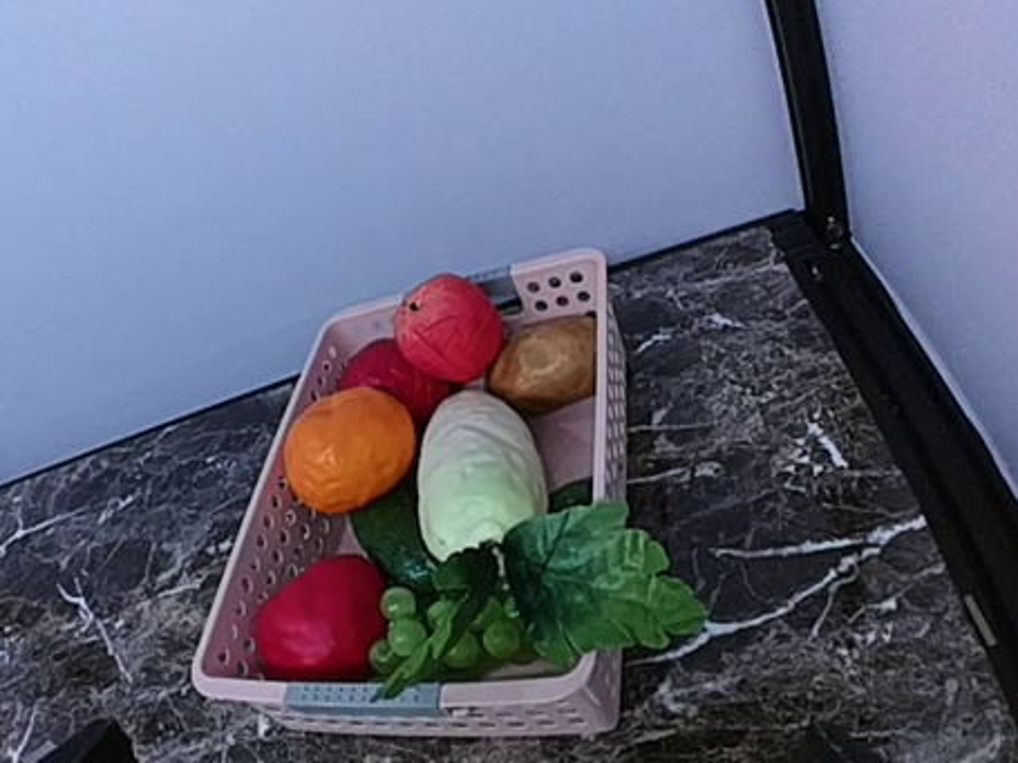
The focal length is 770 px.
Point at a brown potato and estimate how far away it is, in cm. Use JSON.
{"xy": [544, 361], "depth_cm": 46.1}
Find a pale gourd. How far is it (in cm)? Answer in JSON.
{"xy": [477, 475], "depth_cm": 35.0}
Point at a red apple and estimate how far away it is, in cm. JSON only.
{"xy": [450, 325], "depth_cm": 45.8}
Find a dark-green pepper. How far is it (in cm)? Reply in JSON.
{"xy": [397, 542], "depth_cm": 40.2}
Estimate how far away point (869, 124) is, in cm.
44.4
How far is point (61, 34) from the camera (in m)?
0.485
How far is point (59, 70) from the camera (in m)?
0.503
